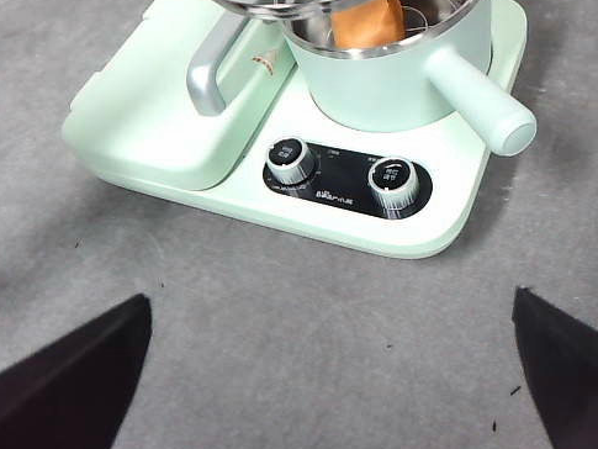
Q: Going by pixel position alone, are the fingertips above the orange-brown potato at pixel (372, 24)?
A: no
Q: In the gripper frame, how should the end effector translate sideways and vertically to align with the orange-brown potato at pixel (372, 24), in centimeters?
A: right 2.9 centimeters; up 3.1 centimeters
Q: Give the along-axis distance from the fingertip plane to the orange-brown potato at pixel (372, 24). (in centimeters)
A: roughly 30.0 centimeters
